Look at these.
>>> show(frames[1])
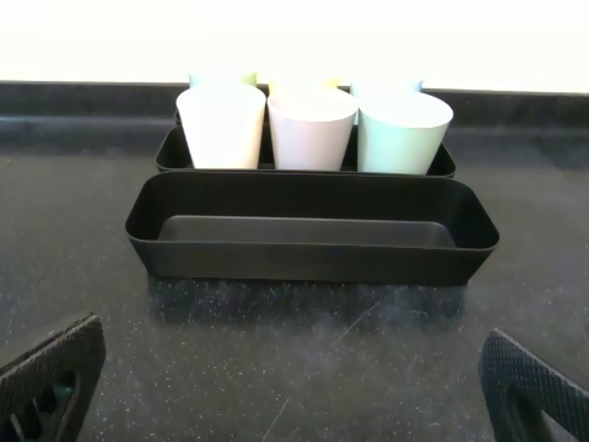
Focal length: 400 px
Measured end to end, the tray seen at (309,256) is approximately 26 centimetres.
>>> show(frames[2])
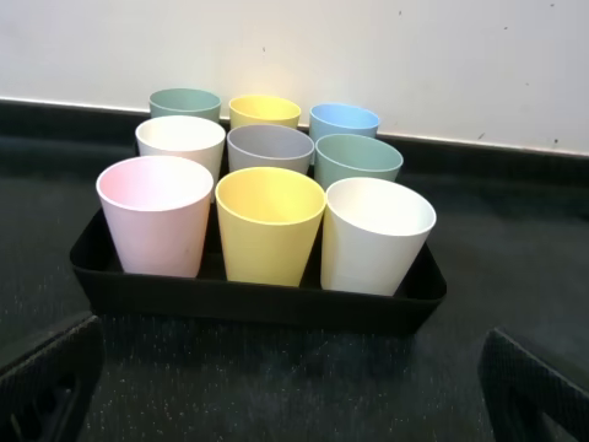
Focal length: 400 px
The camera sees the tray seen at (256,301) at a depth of 27 centimetres.
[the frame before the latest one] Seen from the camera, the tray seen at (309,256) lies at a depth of 26 centimetres.
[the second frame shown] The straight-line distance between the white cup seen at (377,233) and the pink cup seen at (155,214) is 14 centimetres.
